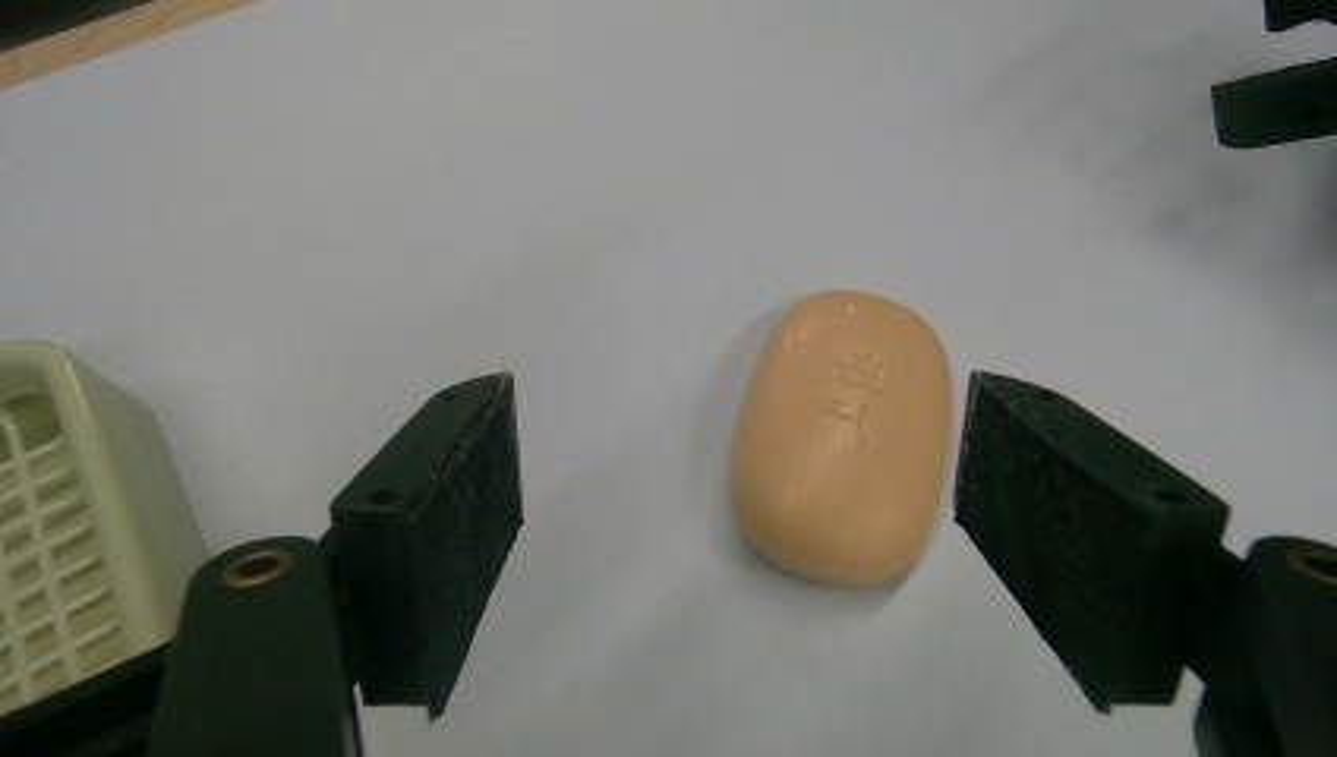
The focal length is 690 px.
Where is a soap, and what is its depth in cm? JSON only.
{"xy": [843, 443], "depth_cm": 17.9}
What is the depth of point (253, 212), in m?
0.252
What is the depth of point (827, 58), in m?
0.313
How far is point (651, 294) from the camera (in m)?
0.236
